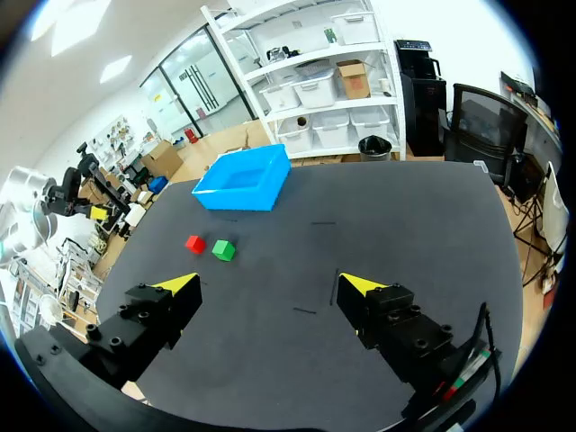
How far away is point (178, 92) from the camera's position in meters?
3.216

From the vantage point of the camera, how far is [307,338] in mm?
216

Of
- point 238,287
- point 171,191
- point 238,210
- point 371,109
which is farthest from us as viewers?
point 371,109

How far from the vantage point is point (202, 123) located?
12.327ft

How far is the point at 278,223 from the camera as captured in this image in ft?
1.259

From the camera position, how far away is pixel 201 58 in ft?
8.413

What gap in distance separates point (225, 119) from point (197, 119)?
749mm

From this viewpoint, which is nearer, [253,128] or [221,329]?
[221,329]

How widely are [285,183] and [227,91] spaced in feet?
11.666

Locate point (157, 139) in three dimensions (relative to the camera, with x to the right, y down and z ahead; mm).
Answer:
(-3089, -1847, 3981)

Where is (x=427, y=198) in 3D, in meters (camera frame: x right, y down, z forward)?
(0.282, -0.022, 0.274)

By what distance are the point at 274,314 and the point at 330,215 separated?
20.2 centimetres

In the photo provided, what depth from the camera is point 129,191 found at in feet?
10.156

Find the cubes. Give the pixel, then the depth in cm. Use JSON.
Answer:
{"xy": [195, 244], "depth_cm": 40.2}

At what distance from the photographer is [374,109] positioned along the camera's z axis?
1286 millimetres

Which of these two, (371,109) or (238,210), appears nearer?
(238,210)

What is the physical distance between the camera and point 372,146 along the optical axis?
124.8 centimetres

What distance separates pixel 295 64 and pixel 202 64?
253.9 centimetres
